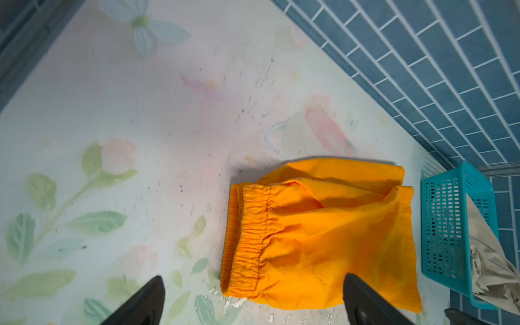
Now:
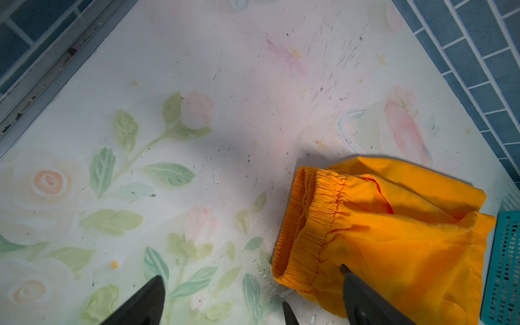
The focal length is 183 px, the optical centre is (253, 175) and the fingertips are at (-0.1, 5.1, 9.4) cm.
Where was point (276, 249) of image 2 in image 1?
[223, 264]
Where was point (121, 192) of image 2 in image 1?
[47, 253]
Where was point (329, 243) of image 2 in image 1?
[266, 248]
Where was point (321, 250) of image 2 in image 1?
[259, 257]
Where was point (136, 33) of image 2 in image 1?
[39, 95]
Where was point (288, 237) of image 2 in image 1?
[232, 251]
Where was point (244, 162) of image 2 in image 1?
[177, 193]
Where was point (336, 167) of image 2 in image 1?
[267, 178]
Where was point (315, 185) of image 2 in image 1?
[243, 200]
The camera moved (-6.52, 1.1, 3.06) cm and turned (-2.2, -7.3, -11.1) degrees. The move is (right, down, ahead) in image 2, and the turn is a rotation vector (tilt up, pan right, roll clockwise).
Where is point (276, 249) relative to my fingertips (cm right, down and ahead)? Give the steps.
Same point in image 1: (223, 264)
Lens distortion: small
With the camera's turn undone = (223, 264) rotated by (2.2, 7.3, 11.1) degrees = (231, 249)
Parallax in x = 231 - 276 = -45 px
Pixels from centre = 231 - 253 = -22 px
Depth = (focal length · move right - pixels from centre · move ahead) / parallax = (183 · (-6.52) - (-22) · 3.06) / (-45) = (-1193.16 - (-67.32)) / (-45) = -1125.84 / (-45) = 25.0 cm
Right of the camera ≈ 3.2 cm
Down from the camera ≈ 9.3 cm
From the fingertips = (right, down, depth) - fingertips = (3.2, 9.3, 25.0) - (-0.1, 5.1, 9.4) = (3.3, 4.2, 15.6) cm
If I closed now, would that point be between the fingertips? no
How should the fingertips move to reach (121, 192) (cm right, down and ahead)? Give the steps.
Same point in image 1: (47, 253)
Lens distortion: small
With the camera's turn undone = (47, 253) rotated by (2.2, 7.3, 11.1) degrees = (87, 203)
Parallax in x = 87 - 121 = -34 px
Pixels from centre = 87 - 253 = -166 px
Depth = (focal length · move right - pixels from centre · move ahead) / parallax = (183 · (-6.52) - (-166) · 3.06) / (-34) = (-1193.16 - (-507.96)) / (-34) = -685.2 / (-34) = 20.2 cm
Right of the camera ≈ -14.7 cm
Down from the camera ≈ 1.7 cm
From the fingertips = (right, down, depth) - fingertips = (-14.7, 1.7, 20.2) - (-0.1, 5.1, 9.4) = (-14.6, -3.4, 10.8) cm
If I closed now, would that point be between the fingertips? no
